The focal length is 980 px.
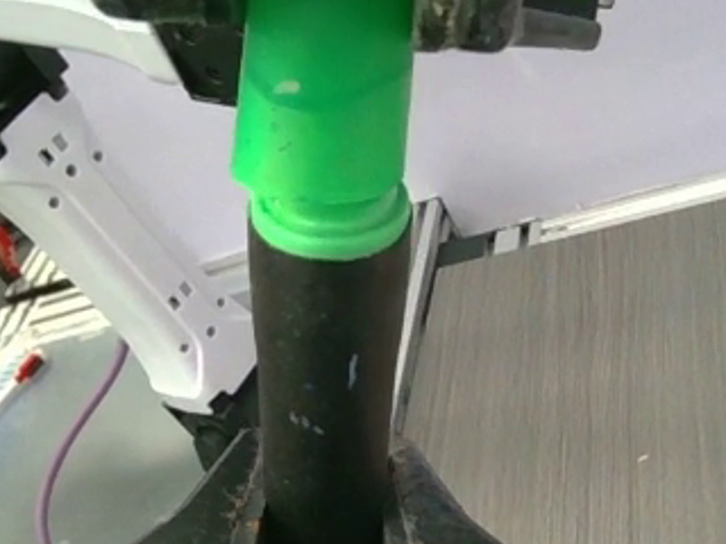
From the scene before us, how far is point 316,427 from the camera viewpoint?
0.102 metres

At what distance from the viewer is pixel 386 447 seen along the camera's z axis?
0.355 feet

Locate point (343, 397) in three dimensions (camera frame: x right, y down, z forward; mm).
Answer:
(-2, 13, 101)

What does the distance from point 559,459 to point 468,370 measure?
0.386ft

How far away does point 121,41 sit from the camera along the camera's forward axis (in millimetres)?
328

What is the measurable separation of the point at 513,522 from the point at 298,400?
0.518m

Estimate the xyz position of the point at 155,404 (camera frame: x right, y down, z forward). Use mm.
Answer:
(-183, 118, 859)

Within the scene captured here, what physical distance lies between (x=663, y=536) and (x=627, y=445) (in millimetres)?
69

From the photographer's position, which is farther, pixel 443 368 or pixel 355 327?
pixel 443 368

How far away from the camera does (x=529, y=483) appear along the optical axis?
60.6 cm

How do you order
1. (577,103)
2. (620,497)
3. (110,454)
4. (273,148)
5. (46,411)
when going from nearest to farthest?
1. (273,148)
2. (620,497)
3. (577,103)
4. (110,454)
5. (46,411)

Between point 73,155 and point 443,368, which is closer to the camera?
point 73,155

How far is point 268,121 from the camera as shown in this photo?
0.086m

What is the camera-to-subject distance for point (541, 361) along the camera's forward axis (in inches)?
26.76

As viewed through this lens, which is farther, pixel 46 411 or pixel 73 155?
pixel 46 411

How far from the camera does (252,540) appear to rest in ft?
0.325

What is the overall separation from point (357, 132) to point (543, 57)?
0.708 meters

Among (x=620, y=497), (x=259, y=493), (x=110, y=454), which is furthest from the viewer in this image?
(x=110, y=454)

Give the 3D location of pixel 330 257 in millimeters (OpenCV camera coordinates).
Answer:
(-3, -1, 93)

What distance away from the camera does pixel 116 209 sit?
1.670ft

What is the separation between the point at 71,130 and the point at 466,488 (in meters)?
0.329

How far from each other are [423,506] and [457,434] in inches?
22.45

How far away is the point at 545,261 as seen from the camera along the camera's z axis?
29.83 inches
